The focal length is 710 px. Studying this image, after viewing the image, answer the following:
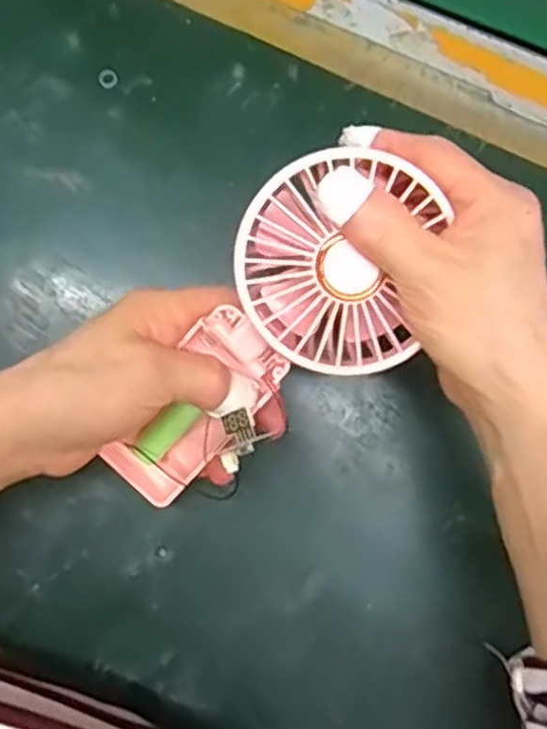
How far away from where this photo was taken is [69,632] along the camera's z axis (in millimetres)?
355

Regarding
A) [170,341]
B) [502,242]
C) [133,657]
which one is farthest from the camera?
[133,657]

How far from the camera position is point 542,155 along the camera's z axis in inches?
14.47

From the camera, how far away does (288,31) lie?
0.364 metres

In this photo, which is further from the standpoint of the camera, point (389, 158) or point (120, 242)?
point (120, 242)

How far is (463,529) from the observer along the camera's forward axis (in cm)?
36.0

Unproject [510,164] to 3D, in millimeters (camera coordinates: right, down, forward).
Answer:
(127, -108, 369)

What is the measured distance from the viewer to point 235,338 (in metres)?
0.288

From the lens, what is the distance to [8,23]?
0.370 meters

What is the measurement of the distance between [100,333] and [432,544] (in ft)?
0.640

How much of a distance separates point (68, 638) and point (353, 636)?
5.36 inches

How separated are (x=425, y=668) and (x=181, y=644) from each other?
118 mm

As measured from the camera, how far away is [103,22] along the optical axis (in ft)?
1.212

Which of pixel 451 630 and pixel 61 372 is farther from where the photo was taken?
pixel 451 630

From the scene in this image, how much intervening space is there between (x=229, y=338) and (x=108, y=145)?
149 mm

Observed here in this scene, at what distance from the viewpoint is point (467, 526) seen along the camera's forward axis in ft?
1.180

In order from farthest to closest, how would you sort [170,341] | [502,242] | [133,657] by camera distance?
[133,657] → [170,341] → [502,242]

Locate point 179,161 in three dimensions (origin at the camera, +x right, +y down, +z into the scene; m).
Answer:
(-0.051, -0.109, 0.368)

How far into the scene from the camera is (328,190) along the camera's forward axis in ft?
0.812

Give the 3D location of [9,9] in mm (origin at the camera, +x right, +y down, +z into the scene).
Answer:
(-147, -197, 371)

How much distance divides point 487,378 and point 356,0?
240 millimetres

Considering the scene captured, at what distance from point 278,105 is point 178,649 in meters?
0.278

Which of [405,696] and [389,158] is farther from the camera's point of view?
[405,696]
